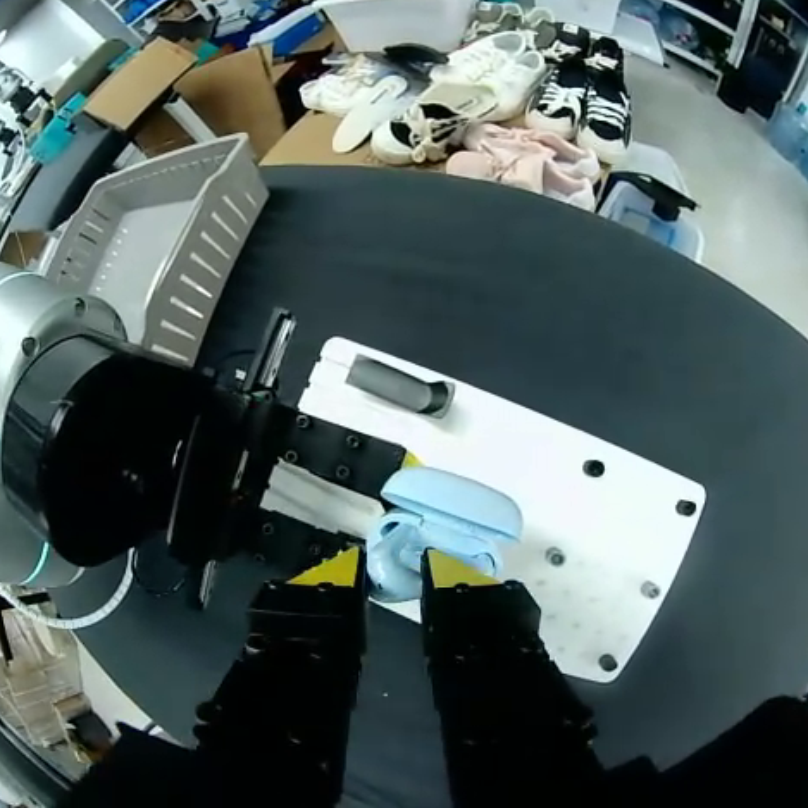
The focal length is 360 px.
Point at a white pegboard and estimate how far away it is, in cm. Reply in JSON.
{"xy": [619, 531], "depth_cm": 19.5}
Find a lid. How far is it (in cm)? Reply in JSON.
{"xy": [447, 498], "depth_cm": 10.9}
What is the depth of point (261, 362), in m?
0.132
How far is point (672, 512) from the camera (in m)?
0.187
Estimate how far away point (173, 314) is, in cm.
24.7
